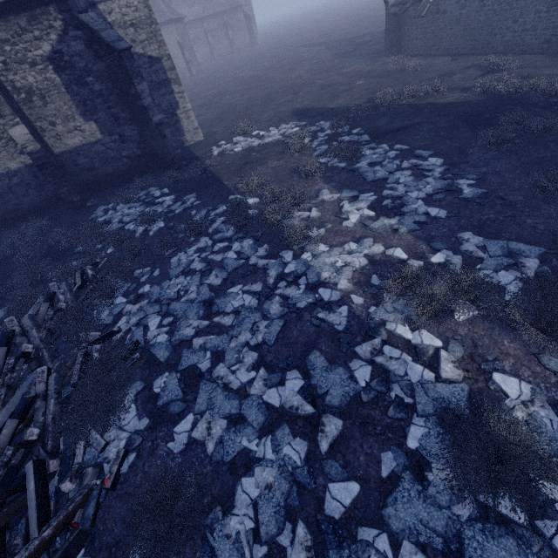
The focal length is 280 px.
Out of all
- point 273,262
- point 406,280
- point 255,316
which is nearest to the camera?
point 406,280

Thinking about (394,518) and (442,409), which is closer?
(394,518)

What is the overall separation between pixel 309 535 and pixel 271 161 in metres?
11.8

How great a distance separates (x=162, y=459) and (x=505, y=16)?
921 inches

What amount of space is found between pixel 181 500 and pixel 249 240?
231 inches

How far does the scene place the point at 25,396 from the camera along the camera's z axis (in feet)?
16.4

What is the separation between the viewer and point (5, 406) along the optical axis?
5262 millimetres

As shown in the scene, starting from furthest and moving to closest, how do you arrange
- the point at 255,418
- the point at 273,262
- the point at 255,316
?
1. the point at 273,262
2. the point at 255,316
3. the point at 255,418

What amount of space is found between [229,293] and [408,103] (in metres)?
12.9

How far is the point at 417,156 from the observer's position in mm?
9141

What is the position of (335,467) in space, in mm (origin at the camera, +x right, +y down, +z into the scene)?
(743, 2495, 3688)

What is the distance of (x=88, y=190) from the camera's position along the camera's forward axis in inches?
553

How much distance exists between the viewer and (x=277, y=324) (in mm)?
5539

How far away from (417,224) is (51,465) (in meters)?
8.51

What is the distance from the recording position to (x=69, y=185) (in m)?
12.6

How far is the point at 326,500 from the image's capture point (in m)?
3.46

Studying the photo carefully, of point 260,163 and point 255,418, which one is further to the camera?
point 260,163

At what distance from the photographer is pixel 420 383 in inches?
163

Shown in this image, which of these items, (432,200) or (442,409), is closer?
(442,409)

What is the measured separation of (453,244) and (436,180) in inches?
108

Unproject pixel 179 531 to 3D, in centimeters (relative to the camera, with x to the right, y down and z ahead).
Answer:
(-122, 309, 342)

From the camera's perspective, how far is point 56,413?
5.03 metres

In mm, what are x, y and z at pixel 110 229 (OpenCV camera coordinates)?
(-6439, -1880, 10648)
